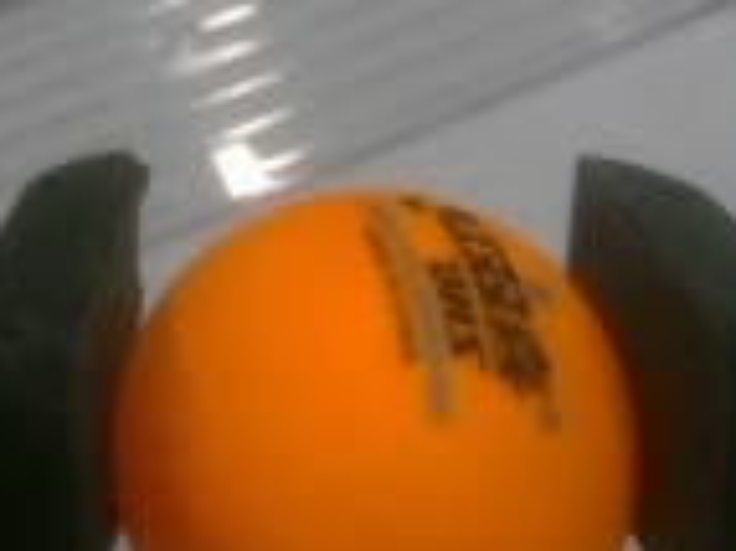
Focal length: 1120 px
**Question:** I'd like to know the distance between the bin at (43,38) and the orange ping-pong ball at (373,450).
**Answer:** Roughly 10.9 centimetres in a straight line.

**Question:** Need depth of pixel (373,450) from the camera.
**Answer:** About 7.5 centimetres from the camera.

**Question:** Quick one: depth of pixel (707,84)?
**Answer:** The camera is 23.9 centimetres from pixel (707,84).

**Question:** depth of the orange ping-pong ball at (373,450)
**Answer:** Roughly 7.5 centimetres from the viewpoint.

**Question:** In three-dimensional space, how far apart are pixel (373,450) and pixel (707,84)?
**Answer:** About 18.6 centimetres apart.

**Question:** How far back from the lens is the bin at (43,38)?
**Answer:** Looks like 16.0 centimetres.

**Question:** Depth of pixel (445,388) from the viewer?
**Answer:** I'd say 7.6 centimetres.

